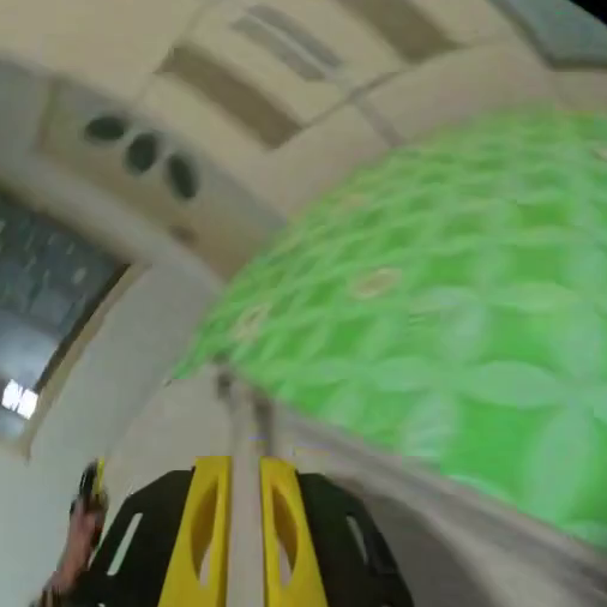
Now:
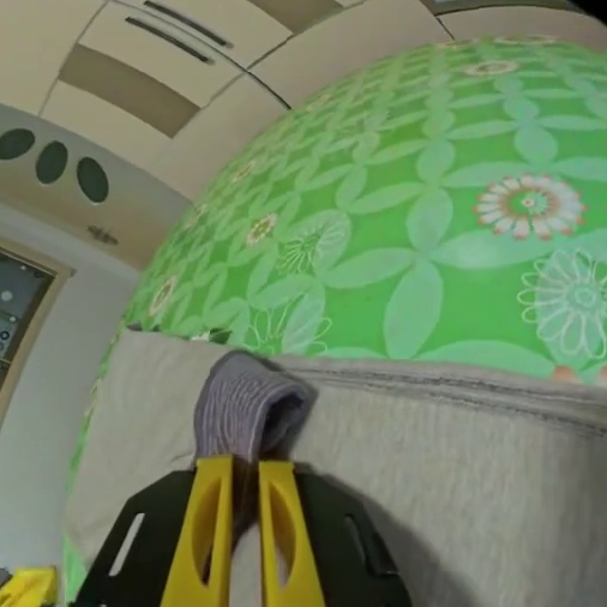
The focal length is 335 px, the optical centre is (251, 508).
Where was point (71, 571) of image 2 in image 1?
out of view
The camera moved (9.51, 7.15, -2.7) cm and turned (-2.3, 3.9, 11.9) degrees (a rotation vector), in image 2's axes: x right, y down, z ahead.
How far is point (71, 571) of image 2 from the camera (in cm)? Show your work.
In image 1: out of view, so can't triangulate
Depth ~ 44.5 cm
